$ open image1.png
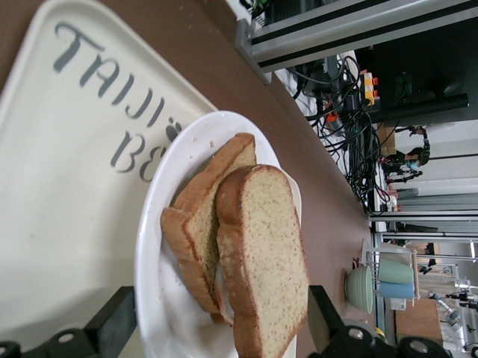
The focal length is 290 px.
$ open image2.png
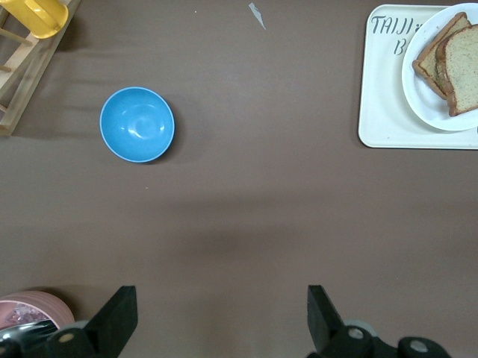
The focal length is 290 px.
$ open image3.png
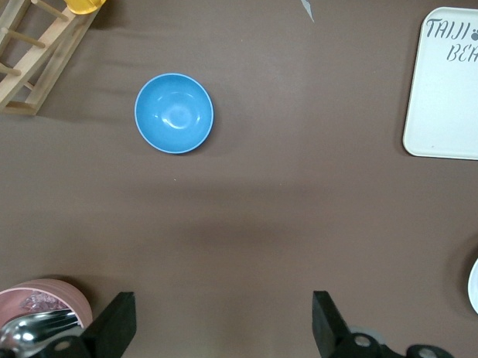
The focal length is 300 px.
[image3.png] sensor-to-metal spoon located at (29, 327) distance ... 583 mm
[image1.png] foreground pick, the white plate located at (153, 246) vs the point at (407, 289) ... the white plate located at (153, 246)
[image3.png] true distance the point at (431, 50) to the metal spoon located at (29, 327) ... 929 mm
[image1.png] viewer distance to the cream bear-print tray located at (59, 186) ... 144 mm
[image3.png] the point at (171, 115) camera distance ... 560 mm
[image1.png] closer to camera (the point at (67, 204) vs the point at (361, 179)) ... the point at (67, 204)
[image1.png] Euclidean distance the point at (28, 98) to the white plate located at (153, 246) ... 94 mm
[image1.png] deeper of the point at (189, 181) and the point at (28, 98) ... the point at (189, 181)
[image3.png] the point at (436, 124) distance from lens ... 567 mm
